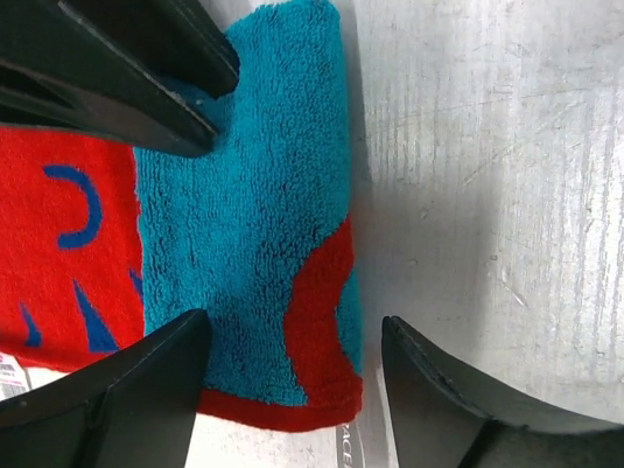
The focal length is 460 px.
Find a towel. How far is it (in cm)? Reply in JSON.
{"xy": [245, 224], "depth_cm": 14.5}
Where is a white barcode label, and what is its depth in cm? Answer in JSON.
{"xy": [14, 382], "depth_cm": 26.1}
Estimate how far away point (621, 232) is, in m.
0.14
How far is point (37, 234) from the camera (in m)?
0.21
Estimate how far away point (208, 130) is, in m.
0.14
